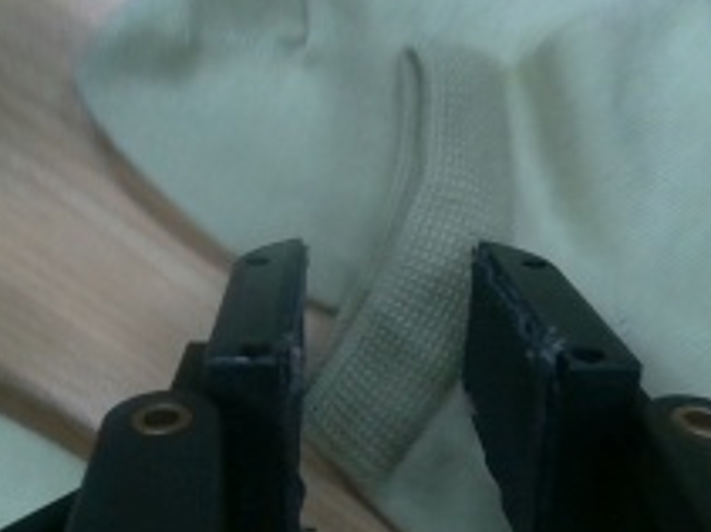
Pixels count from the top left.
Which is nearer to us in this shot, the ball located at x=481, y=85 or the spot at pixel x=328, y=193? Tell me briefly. I can't answer that: there isn't a ball in the photo.
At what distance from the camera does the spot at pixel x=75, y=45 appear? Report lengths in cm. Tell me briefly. The depth is 13.2 cm.
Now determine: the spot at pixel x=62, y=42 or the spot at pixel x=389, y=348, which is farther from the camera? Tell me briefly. The spot at pixel x=62, y=42, it's more distant.
